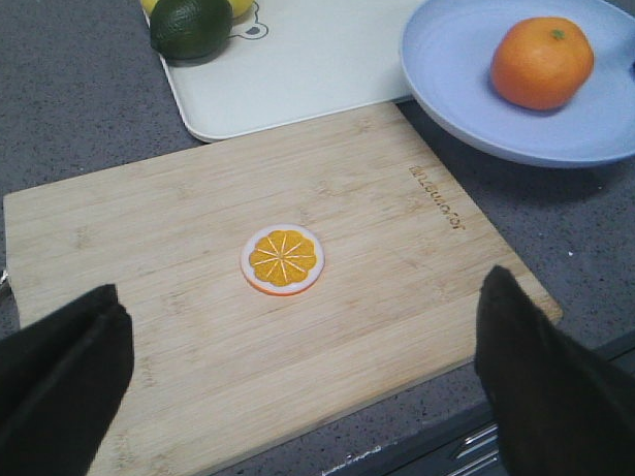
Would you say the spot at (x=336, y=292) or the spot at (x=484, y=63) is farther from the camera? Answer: spot at (x=484, y=63)
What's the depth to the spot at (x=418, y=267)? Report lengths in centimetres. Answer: 35.3
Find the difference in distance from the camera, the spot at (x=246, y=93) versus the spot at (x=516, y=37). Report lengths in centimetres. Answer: 8.8
